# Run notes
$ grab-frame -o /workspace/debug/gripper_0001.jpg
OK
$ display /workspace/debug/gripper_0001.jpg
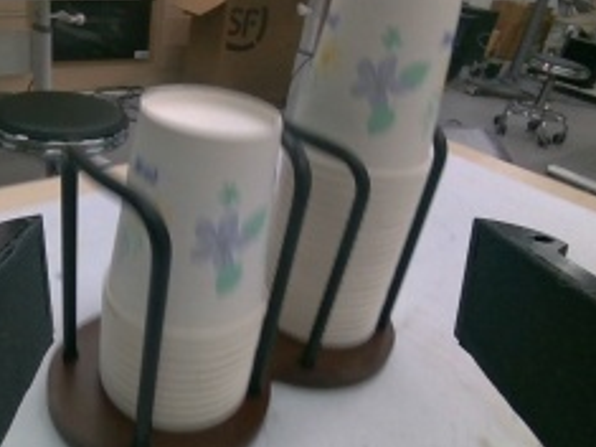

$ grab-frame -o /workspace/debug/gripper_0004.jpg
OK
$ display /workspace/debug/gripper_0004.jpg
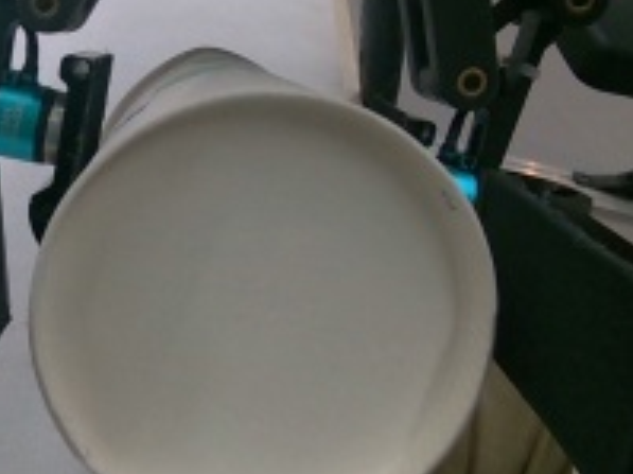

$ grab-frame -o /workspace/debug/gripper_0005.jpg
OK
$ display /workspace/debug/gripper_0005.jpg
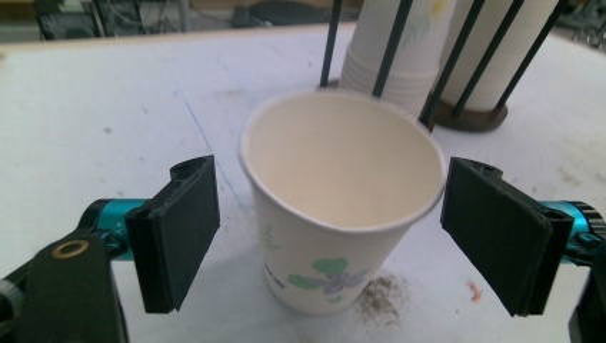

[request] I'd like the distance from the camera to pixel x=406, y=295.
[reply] 15.7 centimetres
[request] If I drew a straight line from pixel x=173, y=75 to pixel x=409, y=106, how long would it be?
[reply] 21.5 centimetres
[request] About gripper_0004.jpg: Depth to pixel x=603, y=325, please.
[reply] 8.2 centimetres
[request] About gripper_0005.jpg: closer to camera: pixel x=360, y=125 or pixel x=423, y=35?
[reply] pixel x=360, y=125
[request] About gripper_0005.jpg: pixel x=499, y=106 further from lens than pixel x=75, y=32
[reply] no
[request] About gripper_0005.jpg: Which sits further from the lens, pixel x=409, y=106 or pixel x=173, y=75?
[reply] pixel x=173, y=75
